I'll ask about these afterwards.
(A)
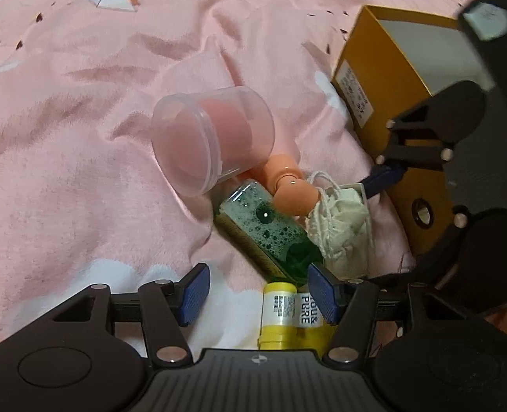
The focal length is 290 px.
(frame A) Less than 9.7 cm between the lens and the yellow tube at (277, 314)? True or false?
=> false
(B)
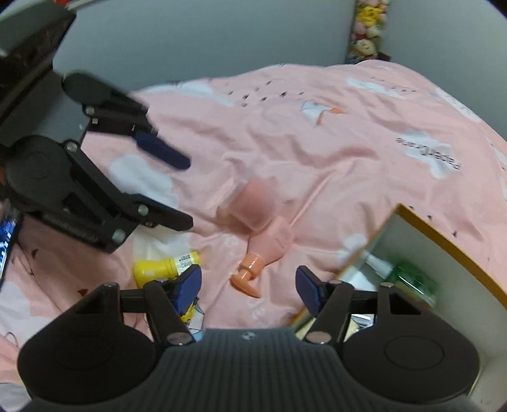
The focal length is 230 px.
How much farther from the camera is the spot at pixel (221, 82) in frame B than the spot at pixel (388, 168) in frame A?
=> 35 cm
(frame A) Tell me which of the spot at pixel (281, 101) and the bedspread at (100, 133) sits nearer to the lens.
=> the bedspread at (100, 133)
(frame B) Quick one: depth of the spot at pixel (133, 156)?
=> ~28 cm
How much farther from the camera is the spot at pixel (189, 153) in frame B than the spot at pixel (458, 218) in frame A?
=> 19 cm
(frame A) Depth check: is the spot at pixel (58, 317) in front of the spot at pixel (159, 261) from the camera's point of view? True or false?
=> true
